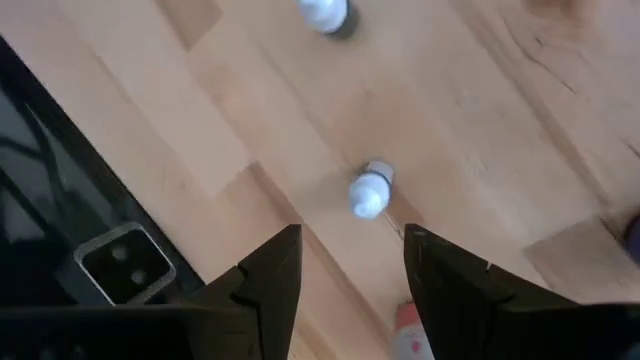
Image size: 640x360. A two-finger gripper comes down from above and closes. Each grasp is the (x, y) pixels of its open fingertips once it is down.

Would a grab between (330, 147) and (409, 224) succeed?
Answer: Yes

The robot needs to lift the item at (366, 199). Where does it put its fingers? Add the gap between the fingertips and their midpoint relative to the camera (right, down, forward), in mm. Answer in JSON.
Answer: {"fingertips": [[338, 164], [413, 197]], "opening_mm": 39, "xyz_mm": [24, 0, 156]}

